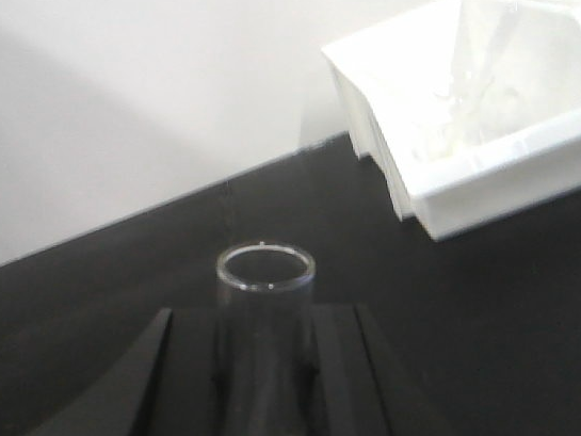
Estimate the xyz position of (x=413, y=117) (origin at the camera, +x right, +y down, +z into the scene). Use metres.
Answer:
(0.126, -0.103, 0.545)

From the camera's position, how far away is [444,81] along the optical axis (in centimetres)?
53.8

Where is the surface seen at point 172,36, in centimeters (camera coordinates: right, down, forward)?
(-12.7, -19.4, 55.3)

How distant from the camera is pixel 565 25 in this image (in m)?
0.376

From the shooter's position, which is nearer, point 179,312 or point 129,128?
point 179,312

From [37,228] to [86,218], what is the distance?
0.063 meters

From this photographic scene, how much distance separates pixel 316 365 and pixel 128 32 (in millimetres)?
532

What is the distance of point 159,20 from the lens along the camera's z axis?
21.45 inches

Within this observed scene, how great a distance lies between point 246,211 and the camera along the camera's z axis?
1.887 feet

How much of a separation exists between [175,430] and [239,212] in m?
0.504

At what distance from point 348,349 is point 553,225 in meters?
0.326

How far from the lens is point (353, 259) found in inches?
16.86

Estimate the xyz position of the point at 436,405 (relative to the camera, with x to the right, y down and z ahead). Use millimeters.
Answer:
(79, 102, 292)

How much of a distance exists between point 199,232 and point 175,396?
48.9 centimetres

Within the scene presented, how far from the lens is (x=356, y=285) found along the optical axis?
0.399 metres

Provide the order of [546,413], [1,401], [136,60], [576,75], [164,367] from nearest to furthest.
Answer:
[164,367] → [546,413] → [576,75] → [1,401] → [136,60]

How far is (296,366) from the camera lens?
99 mm

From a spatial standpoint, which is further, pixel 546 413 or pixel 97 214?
pixel 97 214

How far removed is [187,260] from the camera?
52.7 centimetres

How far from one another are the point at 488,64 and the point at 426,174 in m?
0.194

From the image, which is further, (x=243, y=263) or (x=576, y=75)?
(x=576, y=75)

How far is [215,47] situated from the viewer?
0.563 m

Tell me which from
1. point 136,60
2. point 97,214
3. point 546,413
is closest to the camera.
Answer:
point 546,413
